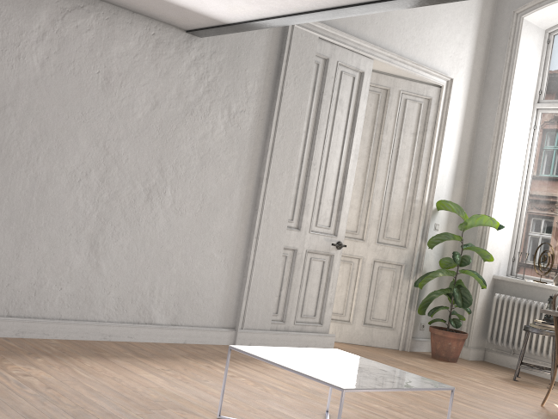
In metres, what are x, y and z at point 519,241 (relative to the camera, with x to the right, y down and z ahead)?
(2.66, 0.35, 8.58)

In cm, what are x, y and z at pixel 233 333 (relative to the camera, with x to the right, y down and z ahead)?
(-39, 106, 652)

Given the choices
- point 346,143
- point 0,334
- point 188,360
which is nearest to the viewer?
point 0,334

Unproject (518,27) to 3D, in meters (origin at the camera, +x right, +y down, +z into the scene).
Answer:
(2.59, -1.98, 8.38)

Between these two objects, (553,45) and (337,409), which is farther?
(553,45)

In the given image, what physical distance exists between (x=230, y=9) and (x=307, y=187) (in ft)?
7.40

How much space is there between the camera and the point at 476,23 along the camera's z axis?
27.7 ft

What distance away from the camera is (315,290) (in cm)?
723

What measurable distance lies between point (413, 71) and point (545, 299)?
2.72 metres

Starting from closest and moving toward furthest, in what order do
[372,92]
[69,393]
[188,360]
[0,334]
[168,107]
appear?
[69,393] < [0,334] < [188,360] < [168,107] < [372,92]

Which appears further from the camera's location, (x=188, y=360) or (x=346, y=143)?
(x=346, y=143)

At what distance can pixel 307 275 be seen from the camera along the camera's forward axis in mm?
7137

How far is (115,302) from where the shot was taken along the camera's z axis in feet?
18.9

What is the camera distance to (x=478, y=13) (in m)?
8.44

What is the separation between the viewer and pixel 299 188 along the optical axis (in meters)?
6.96

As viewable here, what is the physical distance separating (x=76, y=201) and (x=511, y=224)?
5095mm

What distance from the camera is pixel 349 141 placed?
734 cm

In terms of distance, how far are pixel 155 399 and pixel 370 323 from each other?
4106 millimetres

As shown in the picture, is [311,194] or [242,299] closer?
[242,299]

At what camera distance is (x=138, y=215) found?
229 inches

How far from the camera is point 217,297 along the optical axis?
6.41 metres

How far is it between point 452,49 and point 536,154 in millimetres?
1540

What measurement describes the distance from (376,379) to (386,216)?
4.30 metres
